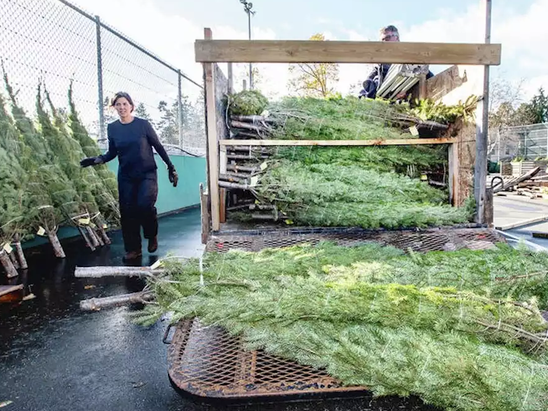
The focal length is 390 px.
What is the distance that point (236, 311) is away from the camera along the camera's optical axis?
7.56ft

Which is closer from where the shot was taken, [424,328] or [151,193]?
[424,328]

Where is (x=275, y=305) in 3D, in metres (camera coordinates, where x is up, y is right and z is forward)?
(-0.57, 0.01, 2.21)

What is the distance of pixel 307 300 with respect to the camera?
215 centimetres

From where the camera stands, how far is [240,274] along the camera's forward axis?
272 cm

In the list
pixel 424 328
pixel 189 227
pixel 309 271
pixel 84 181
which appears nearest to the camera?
pixel 424 328

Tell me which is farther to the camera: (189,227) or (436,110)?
(189,227)

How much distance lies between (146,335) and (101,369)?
54 centimetres

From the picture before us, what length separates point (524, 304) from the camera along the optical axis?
2.02m

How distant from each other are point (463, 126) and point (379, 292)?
307cm

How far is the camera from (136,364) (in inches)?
101

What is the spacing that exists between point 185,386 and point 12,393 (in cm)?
112

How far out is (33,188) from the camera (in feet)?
16.6

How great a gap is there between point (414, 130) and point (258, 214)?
2278mm

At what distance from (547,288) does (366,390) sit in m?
1.34

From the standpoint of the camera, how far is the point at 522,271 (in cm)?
243

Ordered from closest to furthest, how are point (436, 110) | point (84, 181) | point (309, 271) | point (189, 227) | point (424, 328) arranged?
point (424, 328) < point (309, 271) < point (436, 110) < point (84, 181) < point (189, 227)

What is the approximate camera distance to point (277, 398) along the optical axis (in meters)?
1.93

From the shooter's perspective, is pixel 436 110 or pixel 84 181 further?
pixel 84 181

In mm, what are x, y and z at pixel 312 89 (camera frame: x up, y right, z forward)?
(6404, 2126, 21496)

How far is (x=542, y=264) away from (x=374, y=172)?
90.9 inches

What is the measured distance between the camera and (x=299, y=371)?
2044mm

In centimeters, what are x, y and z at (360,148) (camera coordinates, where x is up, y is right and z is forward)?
(71, 107, 480)
